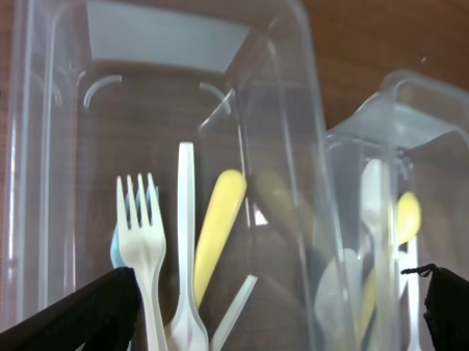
- Where is the white plastic fork @ 141,238 left-right relative to the gripper fingers, and how far?
- Left 3.4 in
- Where is the container @ 160,61 left-right relative to the gripper fingers, and how far?
- Left 3.4 in
- Where is the white plastic utensil @ 187,328 left-right relative to the gripper fingers, and how far?
- Left 2.4 in
